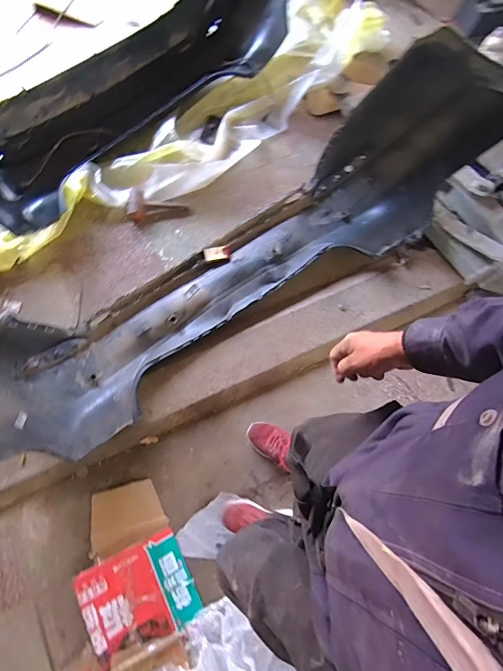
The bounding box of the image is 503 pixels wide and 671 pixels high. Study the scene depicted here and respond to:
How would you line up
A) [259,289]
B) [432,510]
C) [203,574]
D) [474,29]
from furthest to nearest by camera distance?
[474,29] > [259,289] > [203,574] > [432,510]

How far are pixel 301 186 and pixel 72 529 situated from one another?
62.62 inches

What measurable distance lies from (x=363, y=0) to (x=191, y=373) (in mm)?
2114

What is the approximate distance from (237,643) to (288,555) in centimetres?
74.7

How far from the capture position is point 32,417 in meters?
1.211

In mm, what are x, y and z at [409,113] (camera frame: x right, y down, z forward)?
(555, -811, 1410)

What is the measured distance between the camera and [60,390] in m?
1.342

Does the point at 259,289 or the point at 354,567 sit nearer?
the point at 354,567

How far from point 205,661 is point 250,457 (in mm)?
553

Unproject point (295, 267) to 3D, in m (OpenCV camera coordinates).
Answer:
(0.164, -0.290, 1.599)

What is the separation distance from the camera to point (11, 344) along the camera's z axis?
123.6 cm

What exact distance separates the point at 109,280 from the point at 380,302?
3.584ft

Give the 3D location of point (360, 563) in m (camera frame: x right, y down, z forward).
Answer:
(0.078, 0.169, 0.342)

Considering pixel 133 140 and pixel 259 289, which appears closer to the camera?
pixel 259 289

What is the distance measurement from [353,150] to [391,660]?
5.366 feet

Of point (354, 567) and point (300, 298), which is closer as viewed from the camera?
point (354, 567)

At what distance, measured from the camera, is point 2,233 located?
4.812ft

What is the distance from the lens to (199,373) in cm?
145.5

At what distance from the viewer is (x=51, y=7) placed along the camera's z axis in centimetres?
181.9

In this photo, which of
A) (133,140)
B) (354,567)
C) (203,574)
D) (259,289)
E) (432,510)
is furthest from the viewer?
(133,140)

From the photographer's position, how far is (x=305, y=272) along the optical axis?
161.4 cm

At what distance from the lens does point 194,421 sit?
1.440 m

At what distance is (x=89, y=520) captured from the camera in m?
1.354
